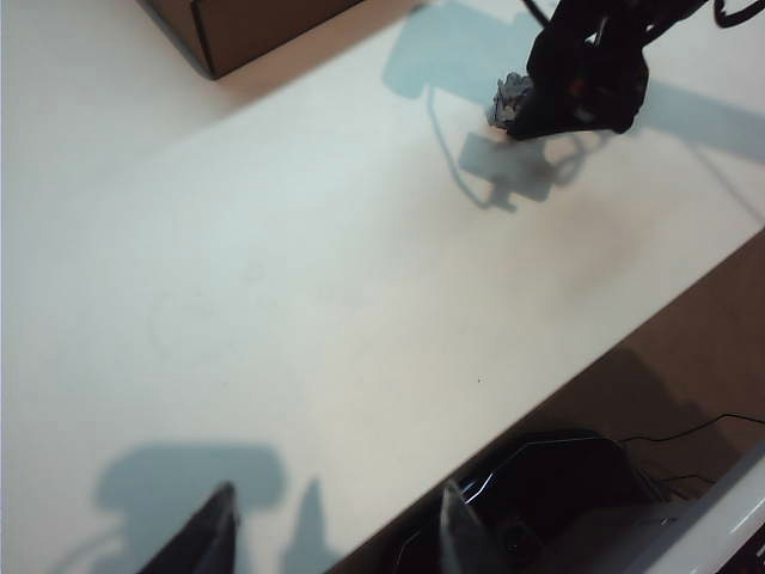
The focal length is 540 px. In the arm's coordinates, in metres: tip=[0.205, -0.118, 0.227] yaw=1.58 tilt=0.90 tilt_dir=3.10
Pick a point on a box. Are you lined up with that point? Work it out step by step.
Box: at (224, 32)
Where the gripper would land if lowered vertically: (345, 509)
Gap right in the image ~ -0.090 m
Gap up in the image ~ 0.267 m
Image right, in the arm's axes = (cos(yaw), sin(yaw)) = (cos(1.58), sin(1.58)) = (-0.009, 1.000)
Image up, in the arm's axes = (-sin(yaw), cos(yaw)) = (-1.000, -0.009)
Move = gap right * image right + gap up * image up = -0.090 * (-0.009, 1.000) + 0.267 * (-1.000, -0.009) = (-0.266, -0.092) m
New position = tip + move = (0.205, -0.118) + (-0.266, -0.092) = (-0.061, -0.210) m
Distance to move = sqrt((-0.266)**2 + (-0.092)**2) = 0.281 m
Lined up (within 0.02 m)? 0.281 >= 0.02, so no
